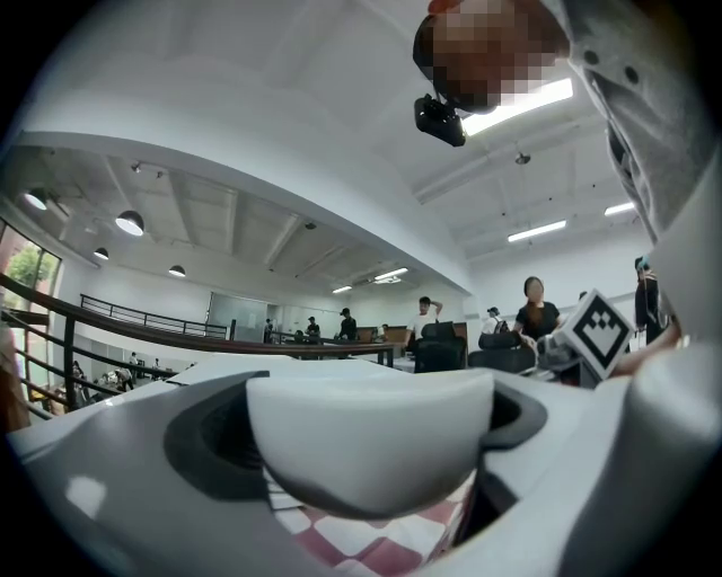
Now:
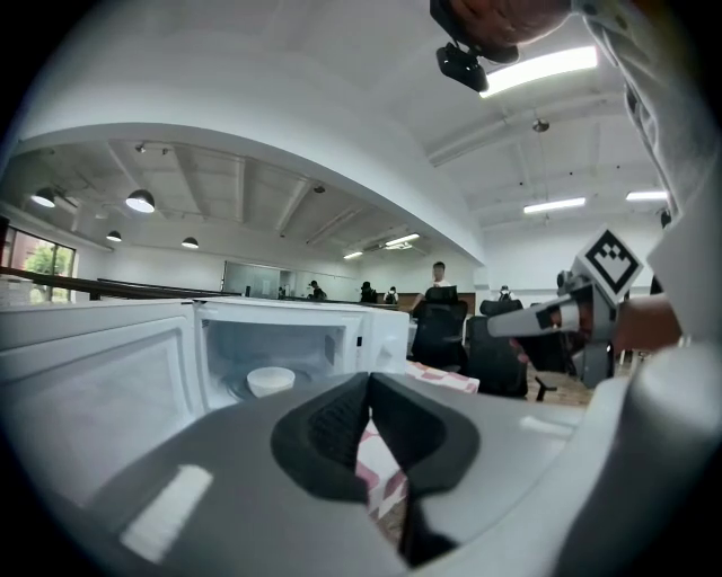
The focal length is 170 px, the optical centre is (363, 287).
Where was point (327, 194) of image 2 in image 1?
[318, 230]
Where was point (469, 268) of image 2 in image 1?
[458, 299]
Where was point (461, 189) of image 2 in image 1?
[447, 224]
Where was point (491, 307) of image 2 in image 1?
[489, 340]
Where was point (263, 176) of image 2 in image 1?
[255, 209]
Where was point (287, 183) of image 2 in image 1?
[278, 217]
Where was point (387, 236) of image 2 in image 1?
[376, 270]
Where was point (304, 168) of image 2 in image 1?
[296, 205]
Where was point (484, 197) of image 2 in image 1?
[468, 230]
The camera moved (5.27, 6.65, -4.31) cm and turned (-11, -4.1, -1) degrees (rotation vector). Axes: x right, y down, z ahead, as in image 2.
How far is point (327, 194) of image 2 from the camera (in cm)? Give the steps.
Match in image 1: (318, 230)
Lens distortion: too large to triangulate
Depth by eye: about 364.9 cm
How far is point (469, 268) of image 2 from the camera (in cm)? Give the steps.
Match in image 1: (458, 299)
Lens distortion: too large to triangulate
Depth by eye: about 423.0 cm
